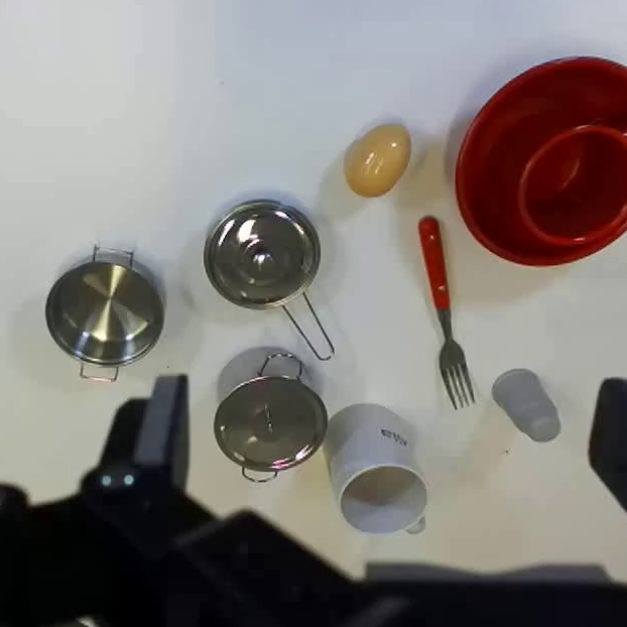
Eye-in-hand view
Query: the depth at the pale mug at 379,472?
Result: 72.0 cm
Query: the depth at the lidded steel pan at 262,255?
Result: 62.0 cm
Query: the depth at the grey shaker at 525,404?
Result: 68.3 cm
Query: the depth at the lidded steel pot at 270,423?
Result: 65.9 cm
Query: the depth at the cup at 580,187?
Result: 61.4 cm
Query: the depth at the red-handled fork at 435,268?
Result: 65.4 cm
